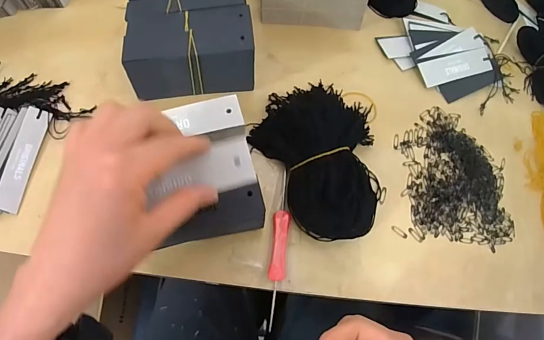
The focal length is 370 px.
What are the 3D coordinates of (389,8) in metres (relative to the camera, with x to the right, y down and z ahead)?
(0.173, -0.235, 0.470)

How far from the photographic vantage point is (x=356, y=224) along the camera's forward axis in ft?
1.06

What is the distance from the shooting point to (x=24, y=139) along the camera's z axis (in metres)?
0.34

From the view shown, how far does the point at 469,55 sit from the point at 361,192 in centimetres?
28.3

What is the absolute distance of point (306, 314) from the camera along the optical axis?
0.52 m

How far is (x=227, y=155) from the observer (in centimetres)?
25.3

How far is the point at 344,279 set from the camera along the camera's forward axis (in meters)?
0.33

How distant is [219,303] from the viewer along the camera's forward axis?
48.9 cm

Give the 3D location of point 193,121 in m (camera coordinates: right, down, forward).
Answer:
(-0.062, -0.040, 0.290)

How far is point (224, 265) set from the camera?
1.055 ft

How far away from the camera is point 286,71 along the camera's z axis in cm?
41.1

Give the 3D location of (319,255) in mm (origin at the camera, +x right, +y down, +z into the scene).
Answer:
(45, 78, 332)

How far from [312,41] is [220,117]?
8.04 inches

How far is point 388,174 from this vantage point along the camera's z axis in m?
0.37
